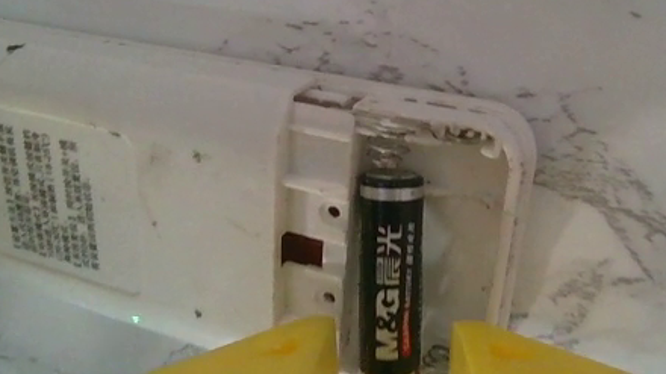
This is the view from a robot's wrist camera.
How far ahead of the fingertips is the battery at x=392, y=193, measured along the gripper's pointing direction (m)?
0.006 m
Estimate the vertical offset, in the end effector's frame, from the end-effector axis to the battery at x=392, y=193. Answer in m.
0.024 m up
